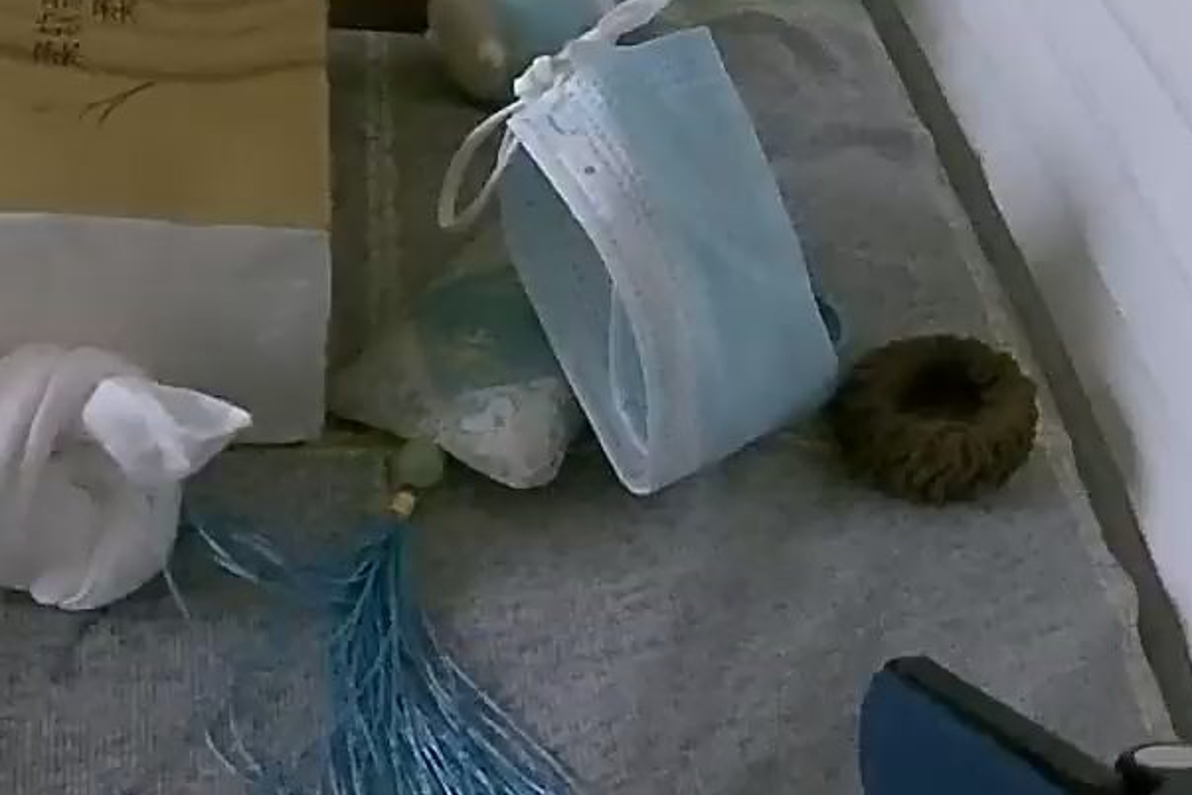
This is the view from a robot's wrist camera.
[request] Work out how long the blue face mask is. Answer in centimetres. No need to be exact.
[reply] around 9 centimetres
